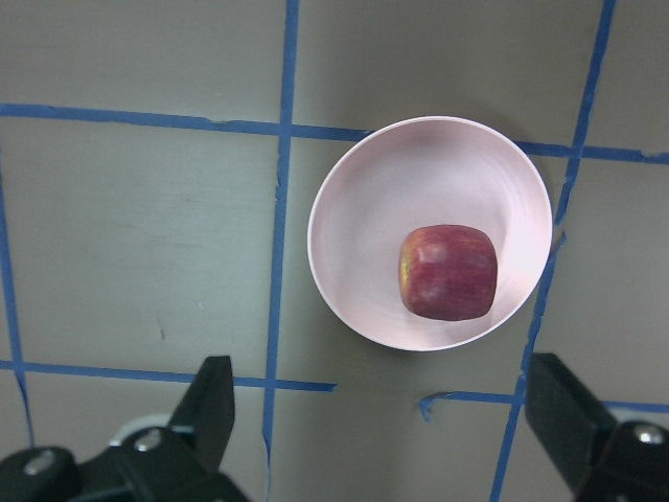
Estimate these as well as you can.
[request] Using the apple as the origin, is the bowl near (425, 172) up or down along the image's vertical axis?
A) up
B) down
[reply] A
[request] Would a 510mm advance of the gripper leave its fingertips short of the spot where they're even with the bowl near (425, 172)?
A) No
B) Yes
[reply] A
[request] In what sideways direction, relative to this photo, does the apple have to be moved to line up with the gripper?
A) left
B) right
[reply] A
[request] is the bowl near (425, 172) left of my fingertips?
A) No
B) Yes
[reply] A
